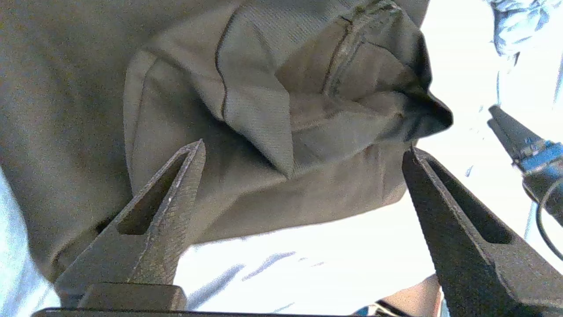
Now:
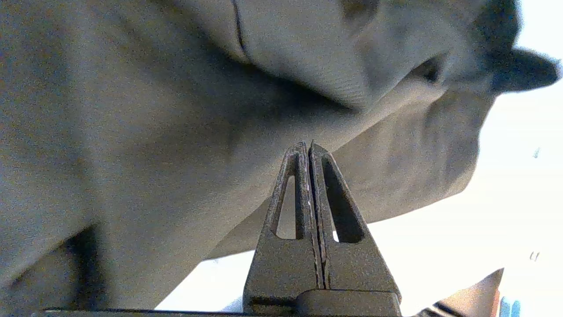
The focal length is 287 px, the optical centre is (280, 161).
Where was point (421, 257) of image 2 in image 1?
[366, 255]
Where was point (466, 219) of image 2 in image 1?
[406, 225]
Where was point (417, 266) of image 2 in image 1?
[363, 262]
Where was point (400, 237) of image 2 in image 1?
[349, 237]
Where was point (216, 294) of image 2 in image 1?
[200, 271]
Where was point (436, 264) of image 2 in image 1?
[380, 262]
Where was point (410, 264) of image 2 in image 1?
[357, 260]
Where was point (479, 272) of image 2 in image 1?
[419, 272]
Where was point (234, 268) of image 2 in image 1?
[215, 252]
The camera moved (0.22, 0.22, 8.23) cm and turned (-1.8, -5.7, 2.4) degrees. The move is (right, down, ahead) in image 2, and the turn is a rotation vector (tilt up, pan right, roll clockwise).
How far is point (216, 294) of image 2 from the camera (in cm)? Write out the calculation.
In image 1: (200, 271)
Lens distortion: small
Without the rotation = (200, 271) rotated by (1.8, 5.7, -2.4) degrees = (235, 261)
Parallax in y = 261 − 294 = -33 px
Pixels from centre = 261 − 161 = 100 px
Depth = (focal length × move down − pixels from centre × move ahead) ÷ parallax = (287 × 0.22 − 100 × 8.23) ÷ (-33) = (63.14 − 823) ÷ (-33) = -759.86 ÷ (-33) = 23.0 cm
